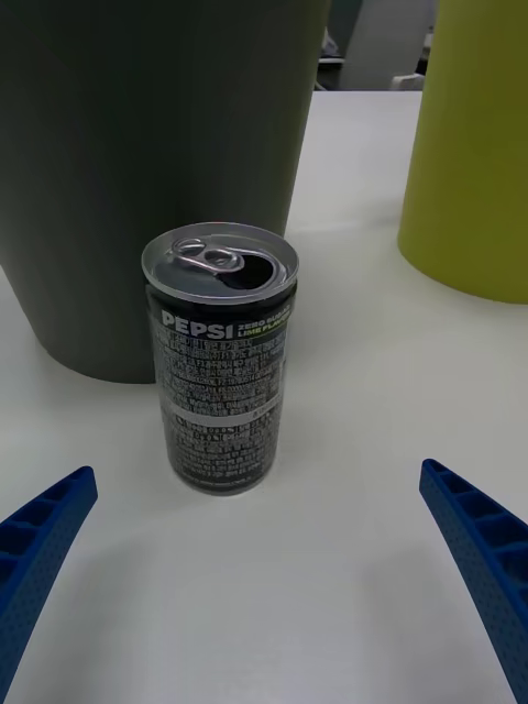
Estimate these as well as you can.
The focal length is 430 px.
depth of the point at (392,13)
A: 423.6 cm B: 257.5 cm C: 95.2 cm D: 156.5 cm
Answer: D
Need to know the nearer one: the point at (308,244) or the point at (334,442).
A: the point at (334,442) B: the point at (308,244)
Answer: A
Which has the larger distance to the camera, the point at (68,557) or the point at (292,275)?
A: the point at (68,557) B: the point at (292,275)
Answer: A
